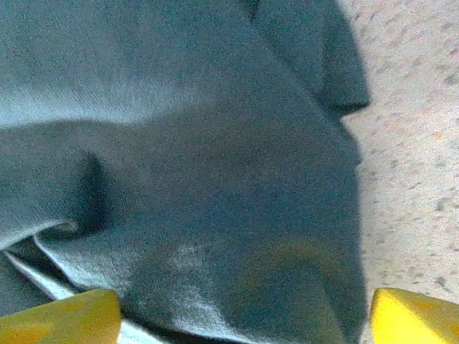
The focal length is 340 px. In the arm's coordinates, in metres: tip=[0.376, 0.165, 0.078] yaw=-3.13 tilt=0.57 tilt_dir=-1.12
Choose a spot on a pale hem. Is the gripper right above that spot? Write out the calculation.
Pale hem: at (152, 342)
Going straight down, the gripper lands at: (245, 305)
Error right in the image ≈ -0.025 m
Error up in the image ≈ -0.011 m
Image right, in the arm's axes = (cos(yaw), sin(yaw)) = (cos(-3.13), sin(-3.13)) = (-1.000, -0.012)
Image up, in the arm's axes = (-sin(yaw), cos(yaw)) = (0.012, -1.000)
Move = error right × image right + error up × image up = -0.025 × (-1.000, -0.012) + (-0.011) × (0.012, -1.000) = (0.025, 0.011) m
Goal = tip + move = (0.376, 0.165) + (0.025, 0.011) = (0.401, 0.176) m
Distance to move = √(0.025² + 0.011²) = 0.027 m
Lined up (within 0.02 m)? 0.027 ≥ 0.02, so no
